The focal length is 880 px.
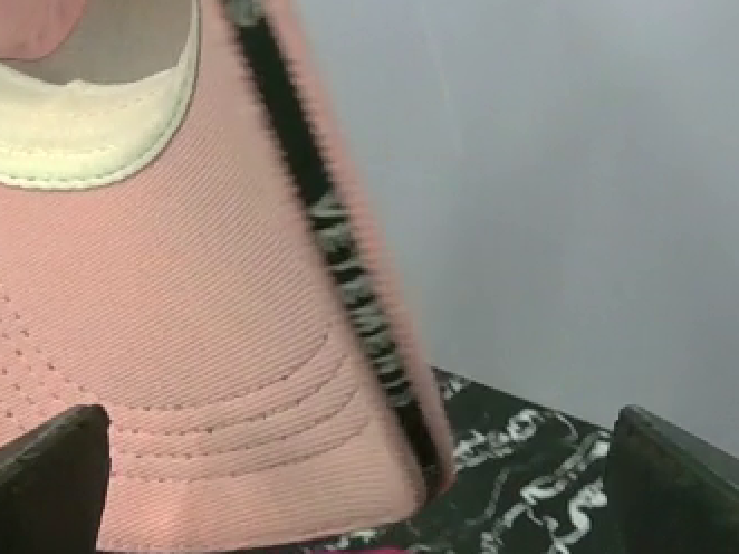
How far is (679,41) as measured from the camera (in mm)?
554

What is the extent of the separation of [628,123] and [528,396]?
0.959 ft

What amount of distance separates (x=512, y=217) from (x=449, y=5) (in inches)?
6.83

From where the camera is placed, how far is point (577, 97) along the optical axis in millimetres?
625

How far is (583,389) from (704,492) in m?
0.661

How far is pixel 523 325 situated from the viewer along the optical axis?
76.5 cm

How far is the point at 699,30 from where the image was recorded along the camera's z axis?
21.30 inches

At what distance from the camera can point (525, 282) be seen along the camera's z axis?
2.431 ft

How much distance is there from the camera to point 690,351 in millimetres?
649

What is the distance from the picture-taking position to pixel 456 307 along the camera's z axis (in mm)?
817

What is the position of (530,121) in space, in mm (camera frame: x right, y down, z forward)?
(120, -116, 663)

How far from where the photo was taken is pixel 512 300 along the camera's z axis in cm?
76.2

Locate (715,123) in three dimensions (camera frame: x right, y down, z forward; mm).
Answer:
(220, -97, 560)

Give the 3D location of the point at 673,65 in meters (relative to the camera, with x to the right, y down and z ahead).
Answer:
(0.194, -0.134, 0.564)

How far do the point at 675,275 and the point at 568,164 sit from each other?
113 mm

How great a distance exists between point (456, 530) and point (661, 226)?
0.273 m

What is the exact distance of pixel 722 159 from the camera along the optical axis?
567 millimetres
